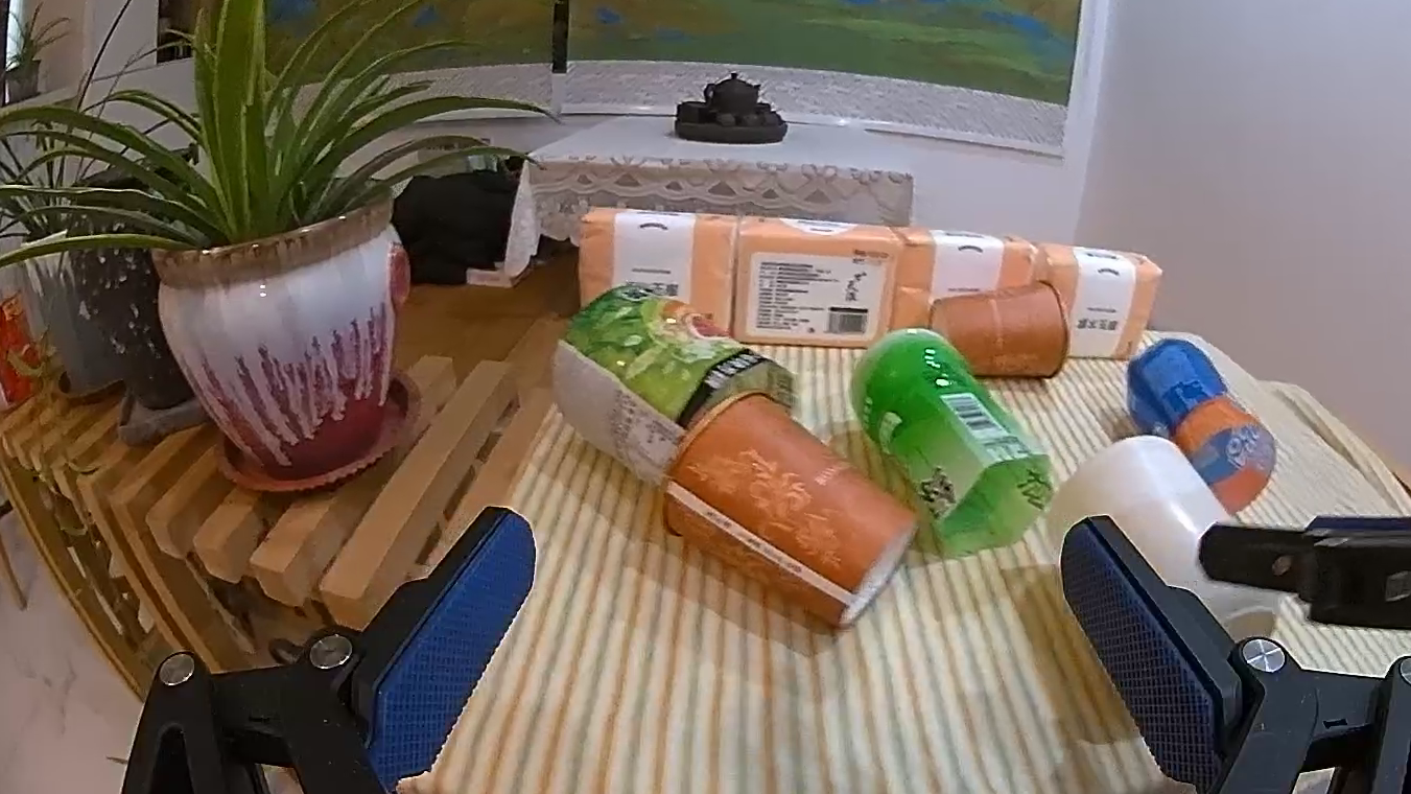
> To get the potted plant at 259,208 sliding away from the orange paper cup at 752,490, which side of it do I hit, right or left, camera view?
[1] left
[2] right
2
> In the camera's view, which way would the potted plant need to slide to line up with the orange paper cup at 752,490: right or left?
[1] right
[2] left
1
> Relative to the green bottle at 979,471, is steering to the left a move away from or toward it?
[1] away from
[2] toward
1
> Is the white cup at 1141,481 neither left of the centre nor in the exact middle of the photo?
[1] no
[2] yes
2
